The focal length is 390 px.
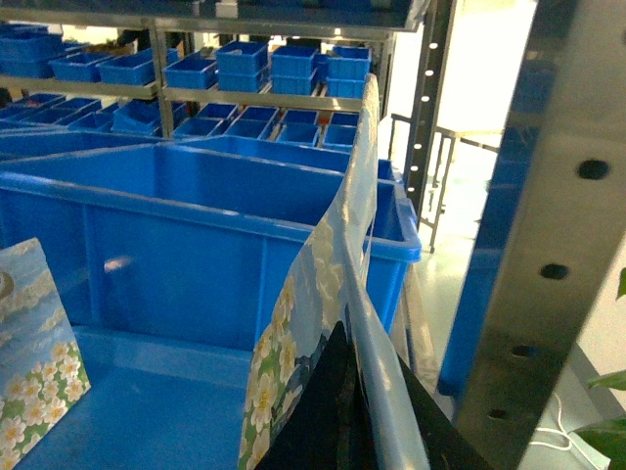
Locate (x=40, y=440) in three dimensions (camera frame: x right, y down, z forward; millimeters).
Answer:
(-233, 161, 322)

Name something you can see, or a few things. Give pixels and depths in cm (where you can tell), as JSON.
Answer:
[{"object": "perforated steel post", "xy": [538, 225], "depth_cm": 17.6}, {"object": "flower gift bag", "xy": [311, 324]}]

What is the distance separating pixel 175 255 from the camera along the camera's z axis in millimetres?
380

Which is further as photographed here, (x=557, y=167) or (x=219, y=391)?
(x=219, y=391)

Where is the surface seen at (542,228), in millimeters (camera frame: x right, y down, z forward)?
(99, -7, 176)

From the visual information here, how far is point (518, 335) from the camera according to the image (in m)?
0.20

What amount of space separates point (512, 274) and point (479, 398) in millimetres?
82

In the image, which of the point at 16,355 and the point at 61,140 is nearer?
the point at 16,355

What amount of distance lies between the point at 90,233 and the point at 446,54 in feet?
2.25

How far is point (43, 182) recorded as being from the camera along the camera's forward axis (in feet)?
1.23

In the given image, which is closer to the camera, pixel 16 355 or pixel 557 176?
pixel 557 176

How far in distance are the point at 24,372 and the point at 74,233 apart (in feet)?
0.45

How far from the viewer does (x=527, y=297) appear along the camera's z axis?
0.627ft

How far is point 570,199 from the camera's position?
169 millimetres

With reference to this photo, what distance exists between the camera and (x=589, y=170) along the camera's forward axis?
16.3cm

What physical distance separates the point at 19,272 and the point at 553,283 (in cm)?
37.1

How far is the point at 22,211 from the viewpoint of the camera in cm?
39.3

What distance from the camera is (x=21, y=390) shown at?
306 millimetres
